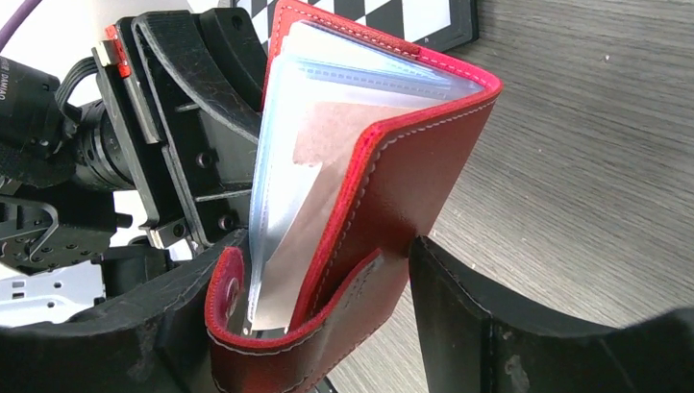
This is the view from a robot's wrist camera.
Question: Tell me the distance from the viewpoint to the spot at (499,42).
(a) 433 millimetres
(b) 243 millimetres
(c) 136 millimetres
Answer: (b) 243 millimetres

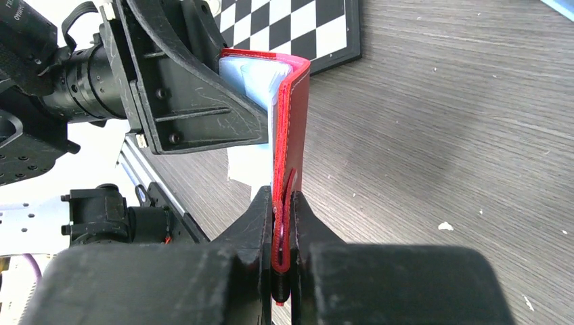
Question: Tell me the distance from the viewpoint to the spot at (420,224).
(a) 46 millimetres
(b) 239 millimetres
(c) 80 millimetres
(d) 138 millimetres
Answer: (b) 239 millimetres

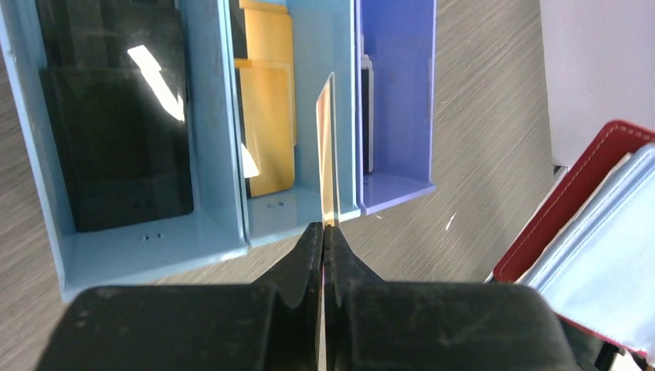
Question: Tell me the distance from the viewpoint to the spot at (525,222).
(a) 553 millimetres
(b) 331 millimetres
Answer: (a) 553 millimetres

